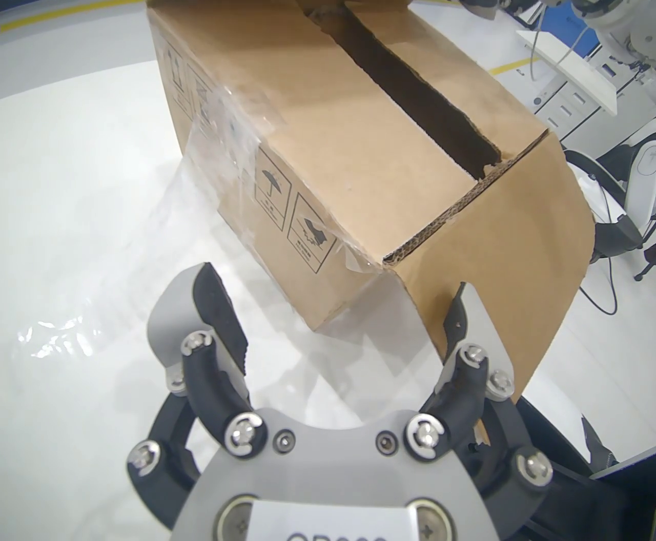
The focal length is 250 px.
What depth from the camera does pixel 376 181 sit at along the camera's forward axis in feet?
0.44

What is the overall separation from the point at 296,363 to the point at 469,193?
205mm

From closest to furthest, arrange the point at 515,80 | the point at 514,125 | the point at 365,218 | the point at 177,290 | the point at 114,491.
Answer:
the point at 177,290 → the point at 365,218 → the point at 114,491 → the point at 514,125 → the point at 515,80

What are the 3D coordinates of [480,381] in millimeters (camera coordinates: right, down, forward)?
(44, 33, 72)

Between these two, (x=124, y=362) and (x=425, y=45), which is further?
(x=425, y=45)

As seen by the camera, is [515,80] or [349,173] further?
[515,80]

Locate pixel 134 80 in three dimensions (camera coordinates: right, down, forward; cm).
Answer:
(-28.1, -26.7, 31.7)

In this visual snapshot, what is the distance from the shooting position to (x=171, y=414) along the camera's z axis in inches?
2.87

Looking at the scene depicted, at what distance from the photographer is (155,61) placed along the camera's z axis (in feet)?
1.12

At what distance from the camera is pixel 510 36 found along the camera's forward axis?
339.1 centimetres

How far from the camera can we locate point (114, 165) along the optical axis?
261 millimetres

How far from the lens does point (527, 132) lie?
230mm

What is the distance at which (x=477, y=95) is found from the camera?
0.765 feet

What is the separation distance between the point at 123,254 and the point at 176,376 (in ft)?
0.73

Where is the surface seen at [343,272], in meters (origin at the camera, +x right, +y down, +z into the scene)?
(0.005, 0.001, 0.139)

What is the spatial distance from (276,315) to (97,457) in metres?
0.17

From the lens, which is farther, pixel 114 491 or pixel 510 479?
pixel 114 491

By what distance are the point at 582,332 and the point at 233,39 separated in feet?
6.13

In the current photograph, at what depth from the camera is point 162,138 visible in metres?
0.29

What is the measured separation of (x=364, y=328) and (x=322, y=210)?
18.2cm

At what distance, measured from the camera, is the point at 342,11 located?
0.23 m

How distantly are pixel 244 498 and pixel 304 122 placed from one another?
15.9 cm

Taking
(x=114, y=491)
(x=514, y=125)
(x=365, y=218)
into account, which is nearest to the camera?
(x=365, y=218)
